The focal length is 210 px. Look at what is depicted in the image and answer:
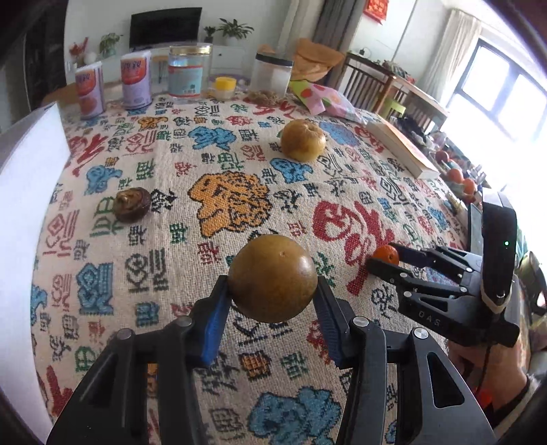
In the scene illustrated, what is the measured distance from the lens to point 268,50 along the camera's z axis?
1.50 metres

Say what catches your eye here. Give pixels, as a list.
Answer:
- white board (24, 205)

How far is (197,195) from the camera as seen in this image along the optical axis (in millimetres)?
220

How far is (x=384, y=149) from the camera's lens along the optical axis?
1.395 feet

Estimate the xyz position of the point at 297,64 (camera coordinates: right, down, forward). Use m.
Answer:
(0.256, -1.567, 1.593)

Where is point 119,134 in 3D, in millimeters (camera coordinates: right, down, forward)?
(-253, -153, 260)

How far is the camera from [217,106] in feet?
1.20

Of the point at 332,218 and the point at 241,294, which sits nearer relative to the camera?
the point at 241,294

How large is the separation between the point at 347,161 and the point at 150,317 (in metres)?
0.36

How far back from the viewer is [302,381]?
0.13 metres

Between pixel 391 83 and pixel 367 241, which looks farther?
pixel 391 83

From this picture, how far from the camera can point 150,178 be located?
0.22 m

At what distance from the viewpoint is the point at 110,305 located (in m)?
0.13

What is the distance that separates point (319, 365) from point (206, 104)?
459 millimetres

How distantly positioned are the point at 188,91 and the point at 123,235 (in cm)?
32.3

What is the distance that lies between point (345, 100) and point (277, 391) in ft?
1.99

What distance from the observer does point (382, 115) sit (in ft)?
5.35
